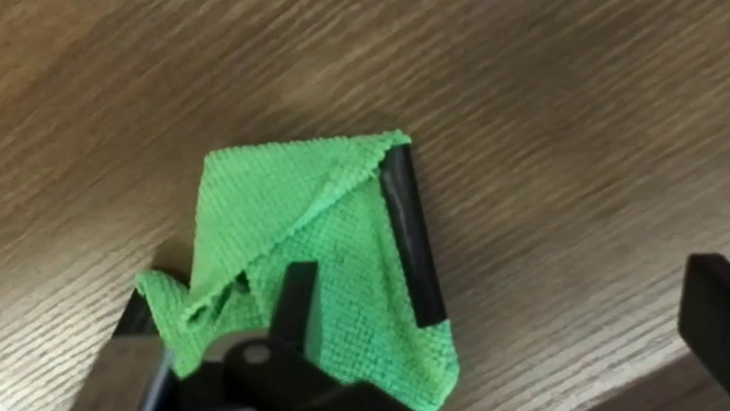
Operator: Point to the cloth.
Robot: column 273, row 187
Operator: Distance of the spot at column 392, row 100 relative to the spot at column 432, row 302? [millimetres] Roughly is fine. Spell it out.
Robot: Fifty-six millimetres.
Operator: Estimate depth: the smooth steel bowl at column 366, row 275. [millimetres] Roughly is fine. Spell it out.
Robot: Not found.
